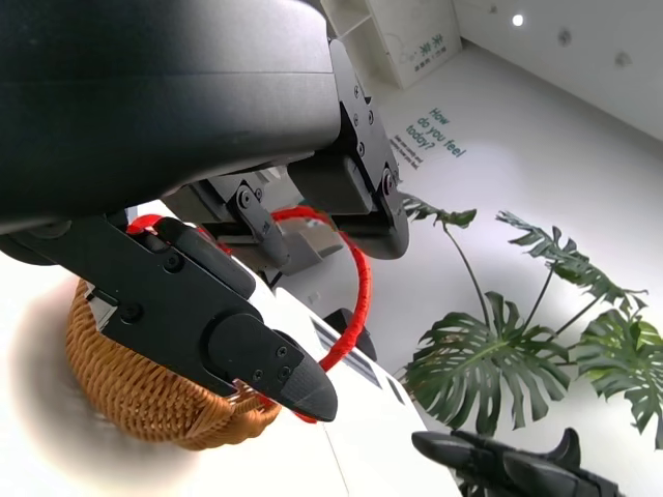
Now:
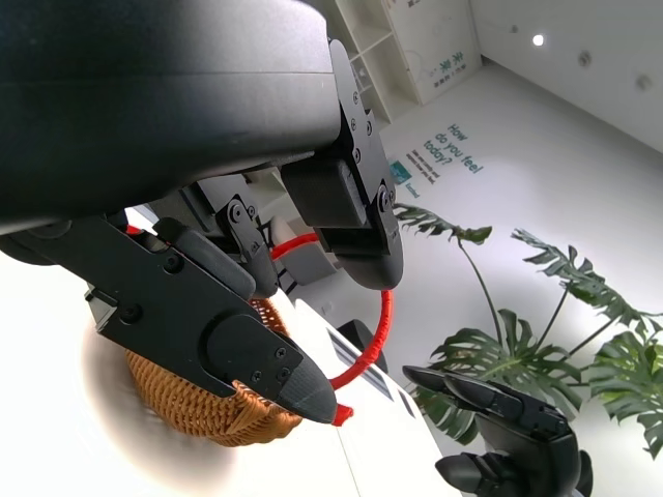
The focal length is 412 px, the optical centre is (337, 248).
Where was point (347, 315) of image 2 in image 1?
[333, 304]
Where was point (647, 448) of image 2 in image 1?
[635, 423]
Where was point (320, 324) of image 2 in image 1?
[304, 314]
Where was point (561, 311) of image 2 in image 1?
[547, 291]
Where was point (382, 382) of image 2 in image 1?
[370, 370]
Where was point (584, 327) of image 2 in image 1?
[570, 307]
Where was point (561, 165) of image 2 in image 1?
[544, 146]
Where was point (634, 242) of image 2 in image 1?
[616, 221]
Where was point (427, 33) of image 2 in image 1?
[406, 15]
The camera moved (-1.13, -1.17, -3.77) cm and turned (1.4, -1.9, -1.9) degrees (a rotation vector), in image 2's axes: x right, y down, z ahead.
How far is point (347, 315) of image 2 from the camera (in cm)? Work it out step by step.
Same point in image 1: (333, 304)
Lens distortion: small
Corrected for the turn = (333, 304) rotated by (-1.4, 1.9, 1.9) degrees = (345, 314)
Parallax in x = 345 - 347 = -2 px, too small to triangulate
Estimated depth ≈ 315.9 cm
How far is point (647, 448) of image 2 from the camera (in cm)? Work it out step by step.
Same point in image 1: (635, 423)
Lens distortion: small
Corrected for the turn = (635, 423) rotated by (-1.4, 1.9, 1.9) degrees = (653, 450)
Parallax in x = 653 - 647 = 6 px, too small to triangulate
Estimated depth ≈ 125.8 cm
